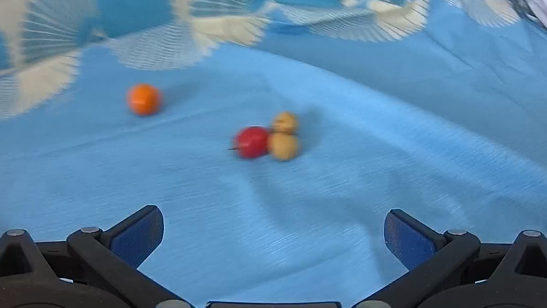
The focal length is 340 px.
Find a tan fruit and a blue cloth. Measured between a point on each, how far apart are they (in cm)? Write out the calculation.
Tan fruit: pixel (284, 146), depth ~ 30.1 cm
Blue cloth: pixel (433, 146), depth ~ 28.9 cm
Difference across the image ~ 13.7 cm
Depth difference = 30.1 - 28.9 = 1.2 cm
Distance = sqrt(difference across the image**2 + depth difference**2) = sqrt(13.7**2 + 1.2**2) = 13.8 cm
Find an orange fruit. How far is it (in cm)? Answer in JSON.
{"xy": [145, 99], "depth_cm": 35.4}
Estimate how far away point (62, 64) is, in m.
0.448
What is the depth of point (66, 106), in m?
0.387
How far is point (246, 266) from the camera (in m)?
0.224
